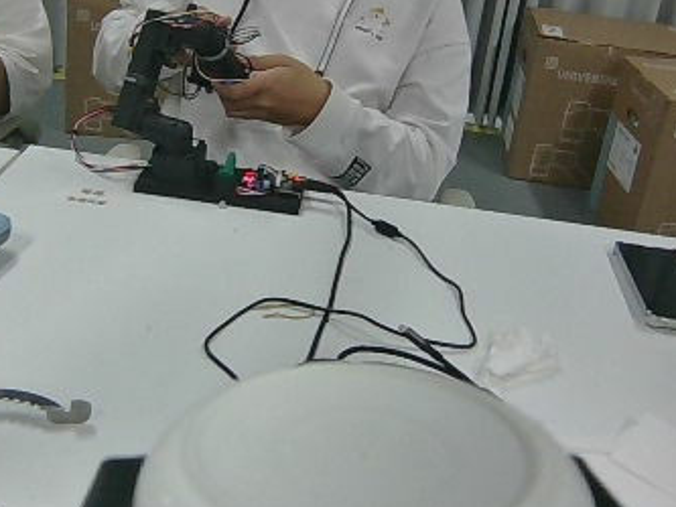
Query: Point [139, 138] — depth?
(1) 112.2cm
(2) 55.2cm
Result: 1
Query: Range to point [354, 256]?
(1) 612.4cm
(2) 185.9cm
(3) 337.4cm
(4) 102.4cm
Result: 4
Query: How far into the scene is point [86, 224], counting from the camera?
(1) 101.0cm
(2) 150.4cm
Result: 1
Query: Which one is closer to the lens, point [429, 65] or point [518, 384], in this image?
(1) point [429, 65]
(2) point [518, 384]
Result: 2
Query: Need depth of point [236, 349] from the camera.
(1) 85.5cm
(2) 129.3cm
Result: 1
